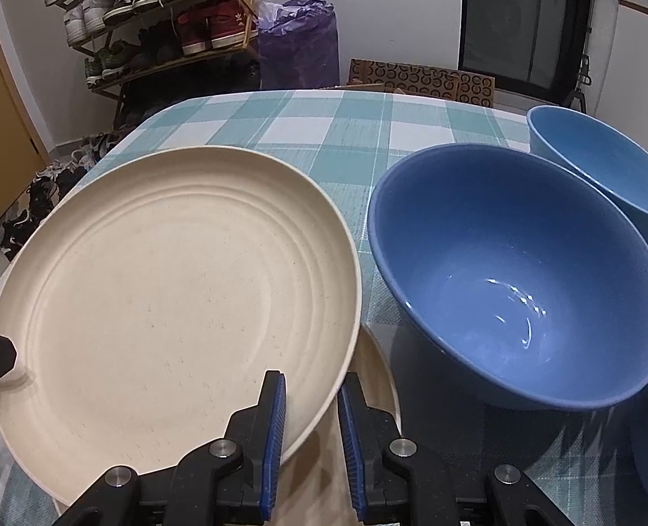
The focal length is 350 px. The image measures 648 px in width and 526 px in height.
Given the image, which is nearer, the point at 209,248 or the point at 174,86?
the point at 209,248

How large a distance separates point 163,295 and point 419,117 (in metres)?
0.420

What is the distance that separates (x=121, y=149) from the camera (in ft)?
1.560

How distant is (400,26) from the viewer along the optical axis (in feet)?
3.329

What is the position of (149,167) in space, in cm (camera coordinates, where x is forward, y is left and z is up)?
(20.2, 11.4, 6.5)

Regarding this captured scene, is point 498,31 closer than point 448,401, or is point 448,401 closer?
point 448,401

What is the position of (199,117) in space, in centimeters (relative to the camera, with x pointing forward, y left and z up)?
(51.0, 20.2, 24.5)

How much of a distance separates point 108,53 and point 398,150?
1.293m

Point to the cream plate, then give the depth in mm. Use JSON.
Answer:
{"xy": [180, 296], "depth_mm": 179}

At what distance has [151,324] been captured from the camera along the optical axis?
170 millimetres

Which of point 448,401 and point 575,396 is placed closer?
point 575,396

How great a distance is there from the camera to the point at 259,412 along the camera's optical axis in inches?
3.61

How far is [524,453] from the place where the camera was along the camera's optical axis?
0.162 meters

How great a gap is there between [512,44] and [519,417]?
2111 millimetres

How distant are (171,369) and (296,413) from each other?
0.072 m

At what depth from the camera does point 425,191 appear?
0.212 meters

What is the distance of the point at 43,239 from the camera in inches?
6.78

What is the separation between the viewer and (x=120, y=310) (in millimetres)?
174
